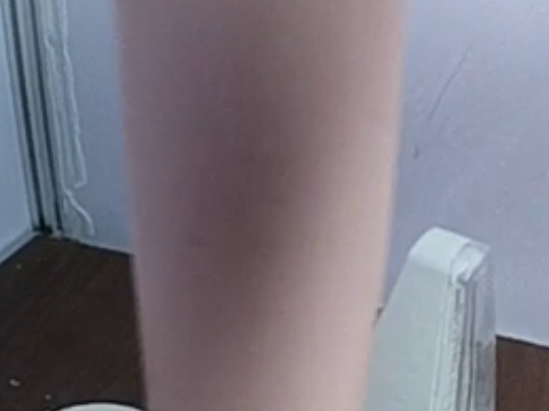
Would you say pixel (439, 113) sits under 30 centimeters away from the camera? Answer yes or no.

no

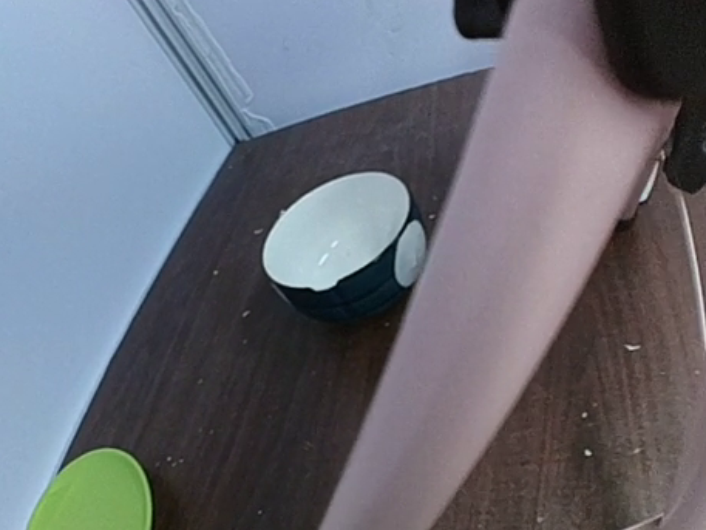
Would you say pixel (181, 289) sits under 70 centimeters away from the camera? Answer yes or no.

yes

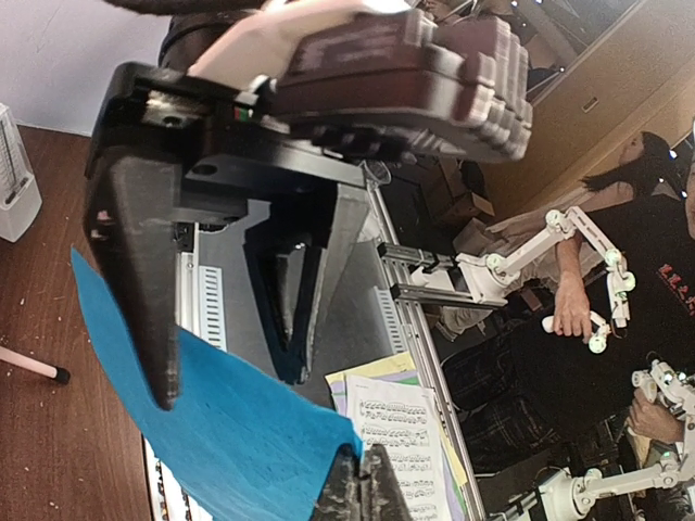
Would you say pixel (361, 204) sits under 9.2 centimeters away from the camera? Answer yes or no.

no

